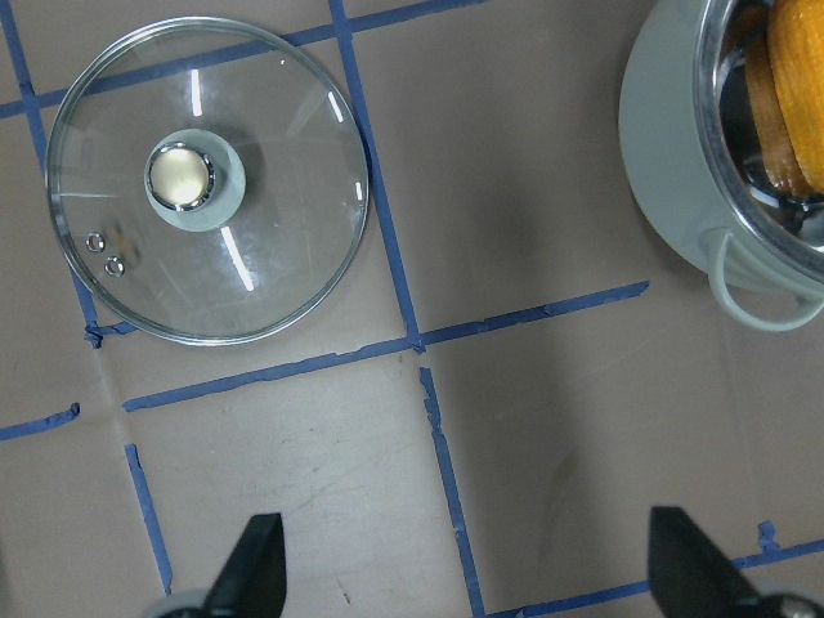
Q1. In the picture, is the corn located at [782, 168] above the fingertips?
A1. yes

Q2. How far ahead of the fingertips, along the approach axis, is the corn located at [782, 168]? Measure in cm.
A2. 24.9

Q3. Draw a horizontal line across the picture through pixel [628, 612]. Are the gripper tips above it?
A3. yes

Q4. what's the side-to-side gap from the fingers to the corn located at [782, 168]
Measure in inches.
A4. right by 9.1

